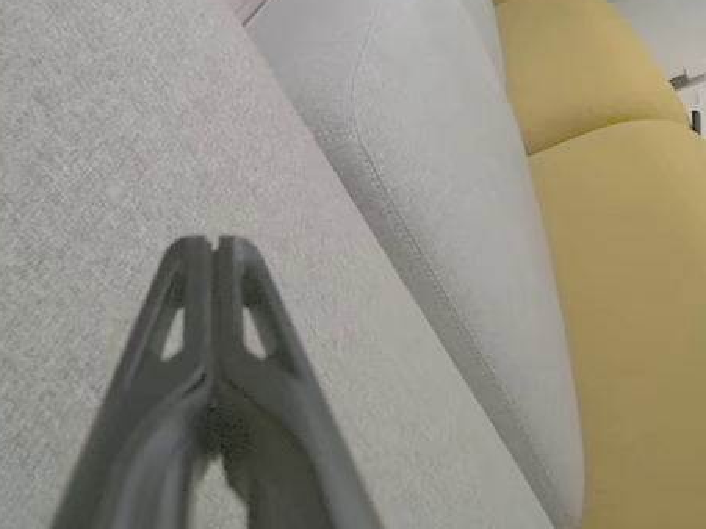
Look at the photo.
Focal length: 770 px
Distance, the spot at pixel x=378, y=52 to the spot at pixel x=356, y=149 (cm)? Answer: 18.5 centimeters.
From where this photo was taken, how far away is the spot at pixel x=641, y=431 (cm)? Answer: 101.1 centimeters.
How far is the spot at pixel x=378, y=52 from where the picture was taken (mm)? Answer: 789 millimeters.
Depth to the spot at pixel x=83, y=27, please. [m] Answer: 0.224 meters.
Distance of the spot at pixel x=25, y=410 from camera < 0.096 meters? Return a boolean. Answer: False
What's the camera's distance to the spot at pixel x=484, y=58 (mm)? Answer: 1429 millimeters.
